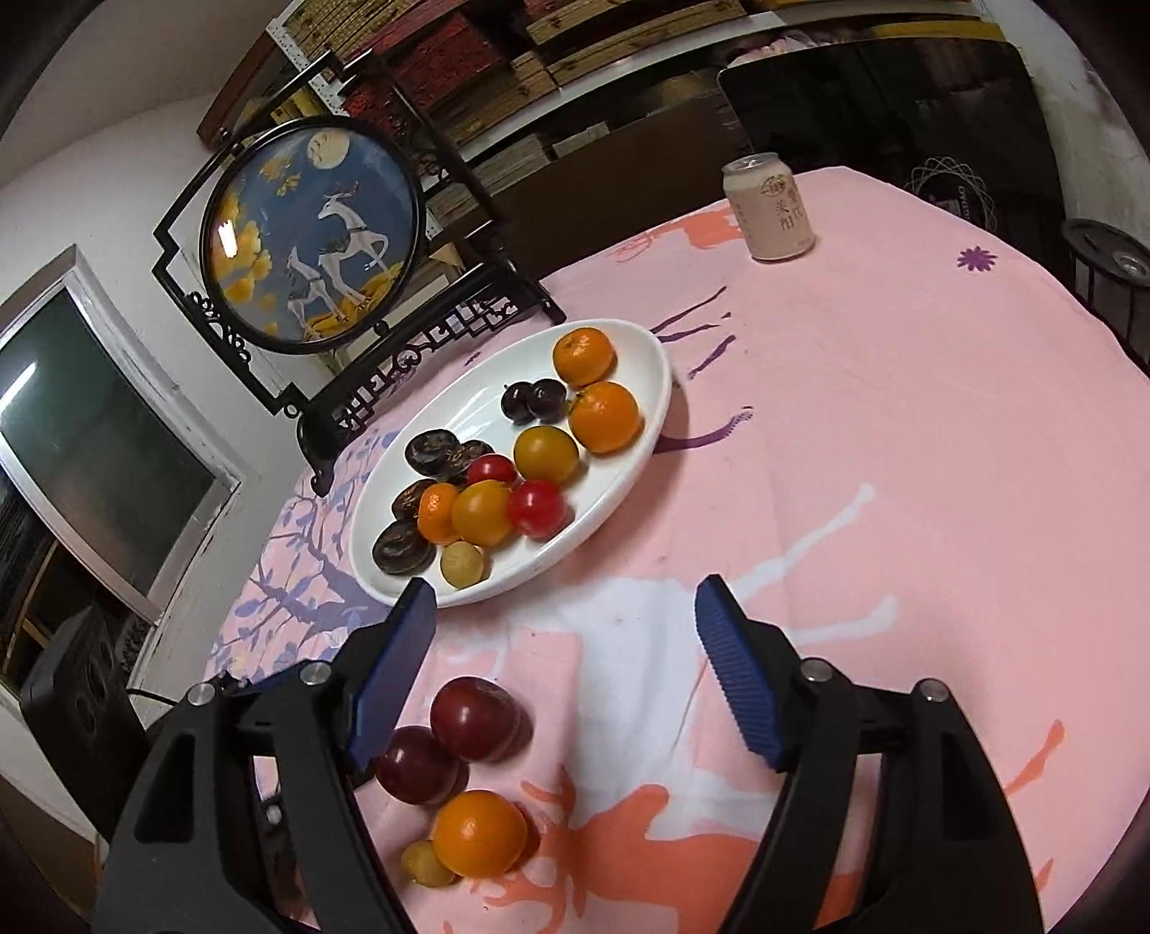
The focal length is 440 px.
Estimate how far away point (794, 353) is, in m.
0.24
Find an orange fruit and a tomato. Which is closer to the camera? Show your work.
Orange fruit: pixel (581, 358), depth ~ 30.4 cm
Tomato: pixel (537, 507), depth ~ 22.1 cm
Compare the depths: 22.1 < 30.4
Closer: tomato
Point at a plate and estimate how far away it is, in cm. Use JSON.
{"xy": [465, 407], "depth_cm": 38.7}
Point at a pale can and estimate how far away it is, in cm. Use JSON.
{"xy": [760, 186], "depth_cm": 27.8}
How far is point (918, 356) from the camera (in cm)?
17.7
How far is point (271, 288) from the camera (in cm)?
42.7
